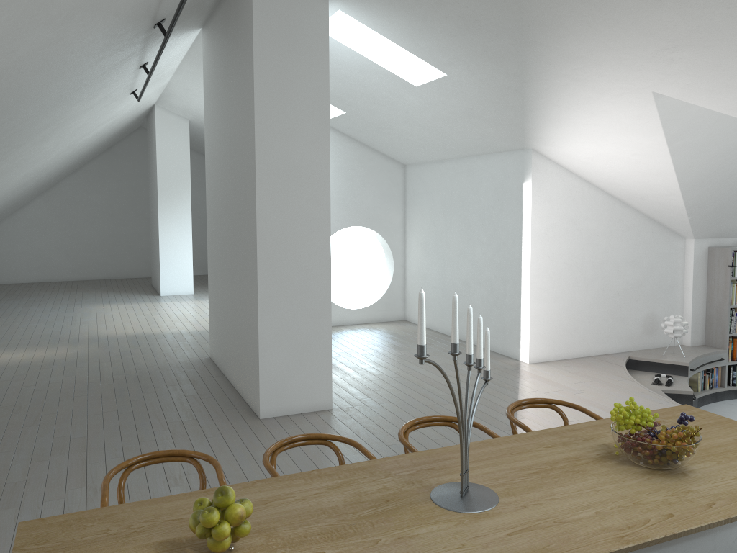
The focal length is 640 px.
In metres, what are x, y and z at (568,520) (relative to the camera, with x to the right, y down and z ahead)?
(0.72, 0.95, 2.30)

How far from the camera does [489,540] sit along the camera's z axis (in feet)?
7.08

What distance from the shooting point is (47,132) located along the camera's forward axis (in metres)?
7.63

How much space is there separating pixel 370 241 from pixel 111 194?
7143 mm

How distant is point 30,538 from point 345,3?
497 cm

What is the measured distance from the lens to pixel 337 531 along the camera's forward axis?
2.22m

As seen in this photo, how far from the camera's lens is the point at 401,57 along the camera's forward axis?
701cm

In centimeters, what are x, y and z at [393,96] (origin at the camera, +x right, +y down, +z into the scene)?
(30, -194, 768)

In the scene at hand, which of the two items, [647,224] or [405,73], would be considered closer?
[405,73]

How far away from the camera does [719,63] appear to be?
454 centimetres

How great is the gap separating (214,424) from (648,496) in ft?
13.4

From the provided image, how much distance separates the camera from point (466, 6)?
508cm

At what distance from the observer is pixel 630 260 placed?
8363 millimetres

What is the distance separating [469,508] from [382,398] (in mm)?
4096

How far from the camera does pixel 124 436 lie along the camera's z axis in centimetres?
539

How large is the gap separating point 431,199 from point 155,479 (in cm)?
641

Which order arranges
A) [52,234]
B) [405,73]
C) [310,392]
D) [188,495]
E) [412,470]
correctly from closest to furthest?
[188,495] < [412,470] < [310,392] < [405,73] < [52,234]

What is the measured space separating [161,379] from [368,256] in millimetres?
11244

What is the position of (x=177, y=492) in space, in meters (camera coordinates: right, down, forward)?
(-1.30, 1.59, 4.33)

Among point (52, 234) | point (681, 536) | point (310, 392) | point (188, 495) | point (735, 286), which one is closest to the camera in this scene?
point (681, 536)

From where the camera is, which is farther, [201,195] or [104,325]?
[201,195]

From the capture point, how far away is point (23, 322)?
1077 centimetres

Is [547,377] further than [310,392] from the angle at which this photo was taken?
Yes
